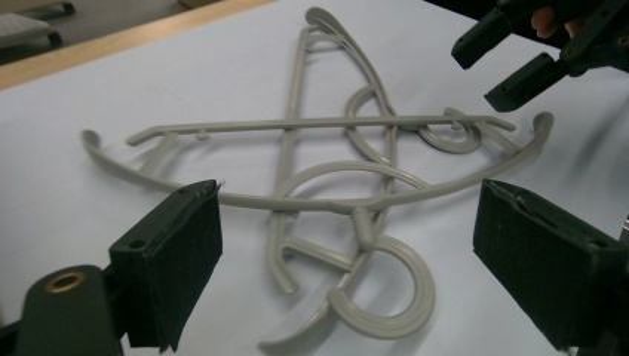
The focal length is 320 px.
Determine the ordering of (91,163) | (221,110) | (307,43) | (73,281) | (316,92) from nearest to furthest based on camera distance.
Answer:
(73,281), (91,163), (221,110), (316,92), (307,43)

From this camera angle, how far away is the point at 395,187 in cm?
26.3

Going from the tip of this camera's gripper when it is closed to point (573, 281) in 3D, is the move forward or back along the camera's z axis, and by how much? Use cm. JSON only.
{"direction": "back", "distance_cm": 4.9}

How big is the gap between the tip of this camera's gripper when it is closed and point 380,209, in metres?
0.135

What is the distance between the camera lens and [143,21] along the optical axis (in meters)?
1.663

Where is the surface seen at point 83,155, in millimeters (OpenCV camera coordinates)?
(-196, -19, 270)

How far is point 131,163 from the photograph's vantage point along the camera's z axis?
26.6 cm

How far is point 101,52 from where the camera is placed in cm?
40.8

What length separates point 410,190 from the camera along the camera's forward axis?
250 mm

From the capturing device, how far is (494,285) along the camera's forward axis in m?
0.212

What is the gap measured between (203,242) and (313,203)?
151mm

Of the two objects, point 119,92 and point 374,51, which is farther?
point 374,51

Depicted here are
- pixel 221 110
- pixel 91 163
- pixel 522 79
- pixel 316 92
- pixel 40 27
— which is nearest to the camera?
pixel 522 79

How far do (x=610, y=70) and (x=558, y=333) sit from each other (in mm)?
492

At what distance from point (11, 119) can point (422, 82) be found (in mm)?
412

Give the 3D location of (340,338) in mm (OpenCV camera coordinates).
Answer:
(15, 94, 187)

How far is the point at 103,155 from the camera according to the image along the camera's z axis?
265 millimetres

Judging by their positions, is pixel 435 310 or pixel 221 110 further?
pixel 221 110

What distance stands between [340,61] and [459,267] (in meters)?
0.272

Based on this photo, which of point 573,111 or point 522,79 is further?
point 573,111

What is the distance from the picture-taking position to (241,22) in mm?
441

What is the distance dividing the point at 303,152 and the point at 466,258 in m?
0.153

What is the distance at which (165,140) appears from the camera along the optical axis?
0.284 metres

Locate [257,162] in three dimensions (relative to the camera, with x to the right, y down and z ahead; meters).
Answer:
(-0.049, -0.013, 0.274)

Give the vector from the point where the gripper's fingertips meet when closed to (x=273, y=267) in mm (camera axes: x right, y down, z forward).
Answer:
(-35, 48, 86)

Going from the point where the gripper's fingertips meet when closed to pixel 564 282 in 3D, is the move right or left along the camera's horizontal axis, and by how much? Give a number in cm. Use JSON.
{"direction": "right", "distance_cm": 4.2}

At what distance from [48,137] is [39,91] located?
7.9 cm
